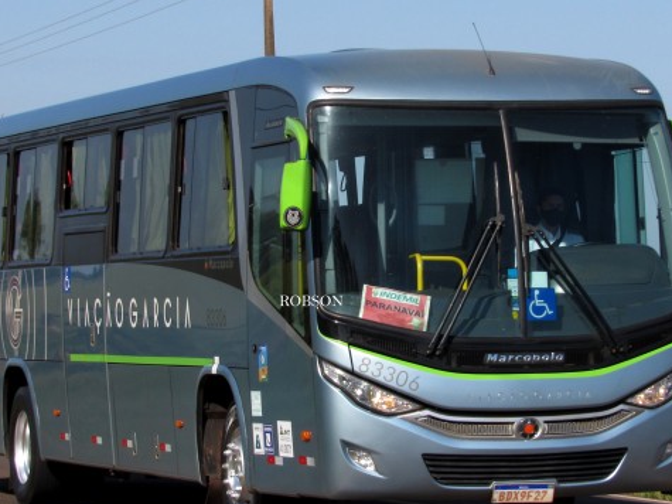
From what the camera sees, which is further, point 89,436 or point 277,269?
point 89,436

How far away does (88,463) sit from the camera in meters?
16.7

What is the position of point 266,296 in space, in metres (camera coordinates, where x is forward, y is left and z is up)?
(13.20, 0.48, -0.31)

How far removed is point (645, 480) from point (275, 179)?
327 centimetres

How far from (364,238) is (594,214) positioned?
5.41ft

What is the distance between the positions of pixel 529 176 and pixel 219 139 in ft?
8.76

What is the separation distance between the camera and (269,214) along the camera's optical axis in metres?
13.3

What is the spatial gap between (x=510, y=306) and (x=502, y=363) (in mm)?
396

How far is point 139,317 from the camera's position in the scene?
15495 millimetres

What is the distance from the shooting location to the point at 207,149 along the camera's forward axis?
1452cm

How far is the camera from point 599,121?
13178mm

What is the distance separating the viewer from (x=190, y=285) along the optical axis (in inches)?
573

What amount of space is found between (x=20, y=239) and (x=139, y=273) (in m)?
3.22

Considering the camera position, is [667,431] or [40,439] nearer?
[667,431]

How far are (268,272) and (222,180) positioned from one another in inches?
47.4

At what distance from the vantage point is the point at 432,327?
1227cm

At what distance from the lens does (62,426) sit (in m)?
17.3

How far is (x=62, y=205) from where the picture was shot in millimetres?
17356

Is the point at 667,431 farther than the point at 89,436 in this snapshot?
No

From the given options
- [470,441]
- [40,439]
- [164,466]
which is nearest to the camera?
[470,441]

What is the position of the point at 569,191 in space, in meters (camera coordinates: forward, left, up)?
(12.89, -1.58, 0.41)

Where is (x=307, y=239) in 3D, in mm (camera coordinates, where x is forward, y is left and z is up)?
(12500, 186, 79)

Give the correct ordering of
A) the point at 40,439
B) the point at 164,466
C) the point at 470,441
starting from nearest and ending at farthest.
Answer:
the point at 470,441, the point at 164,466, the point at 40,439
